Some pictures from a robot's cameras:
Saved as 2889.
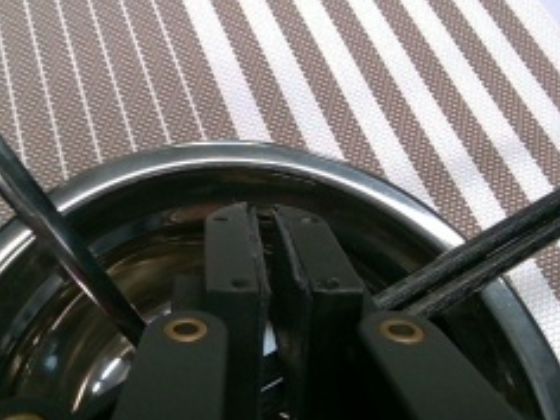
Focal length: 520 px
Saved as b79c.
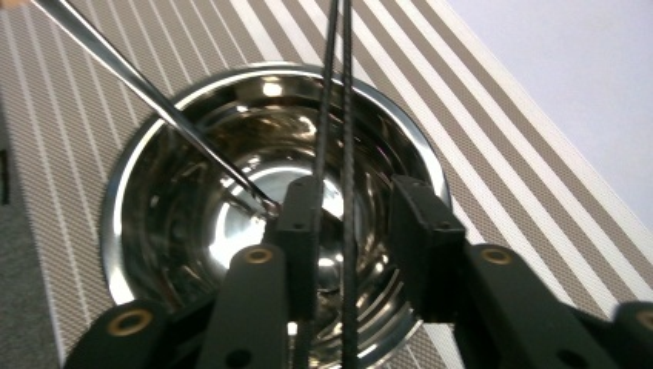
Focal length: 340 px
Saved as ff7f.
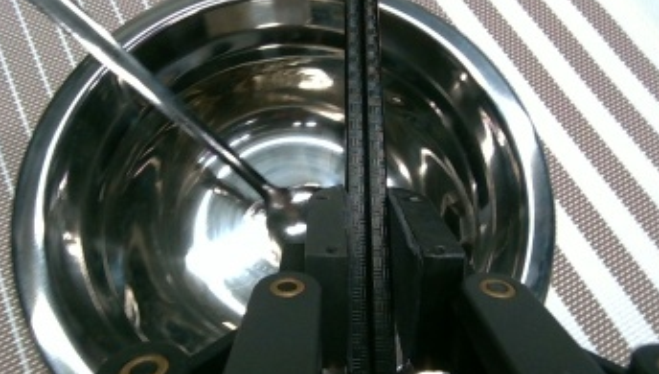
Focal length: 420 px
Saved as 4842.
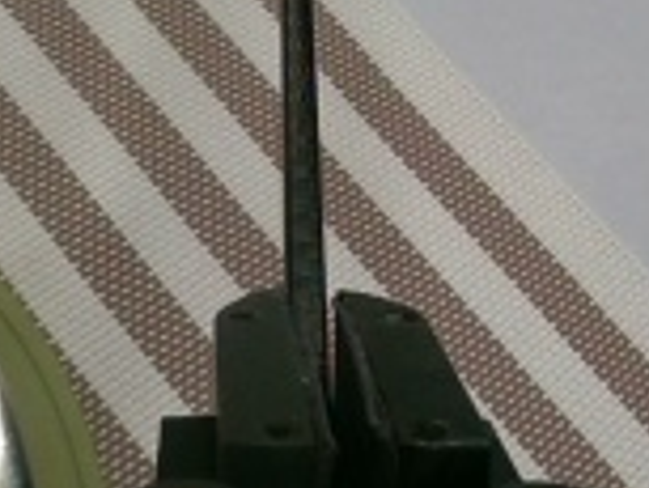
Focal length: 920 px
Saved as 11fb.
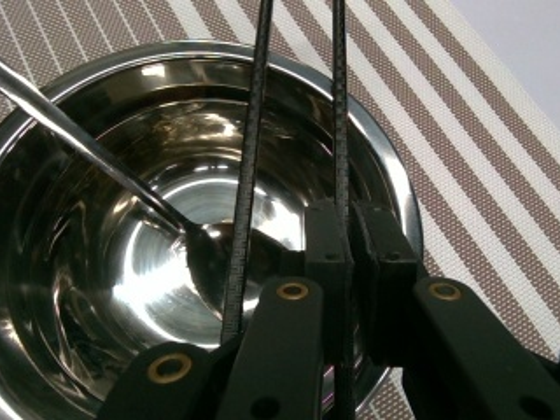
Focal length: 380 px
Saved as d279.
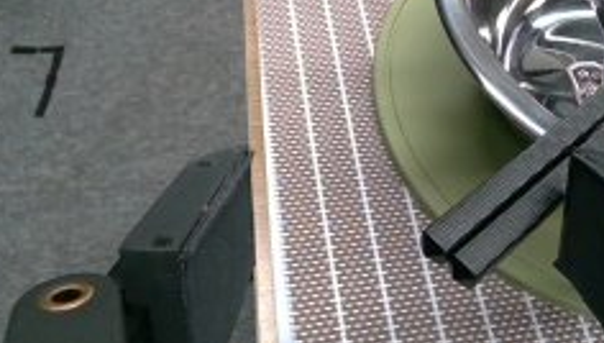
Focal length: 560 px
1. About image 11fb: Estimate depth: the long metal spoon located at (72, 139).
5.1 in
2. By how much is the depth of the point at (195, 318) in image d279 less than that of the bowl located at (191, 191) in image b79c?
3.5 in
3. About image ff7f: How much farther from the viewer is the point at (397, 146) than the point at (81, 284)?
1.7 in
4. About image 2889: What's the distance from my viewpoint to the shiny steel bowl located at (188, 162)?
4.8 in
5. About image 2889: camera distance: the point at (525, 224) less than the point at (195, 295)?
no
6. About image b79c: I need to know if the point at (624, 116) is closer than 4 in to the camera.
no
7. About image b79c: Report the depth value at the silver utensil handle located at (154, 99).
5.4 in
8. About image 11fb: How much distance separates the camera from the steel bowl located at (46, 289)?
5.2 in
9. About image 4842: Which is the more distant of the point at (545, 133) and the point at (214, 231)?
the point at (545, 133)
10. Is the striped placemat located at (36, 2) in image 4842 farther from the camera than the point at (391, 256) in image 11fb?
yes
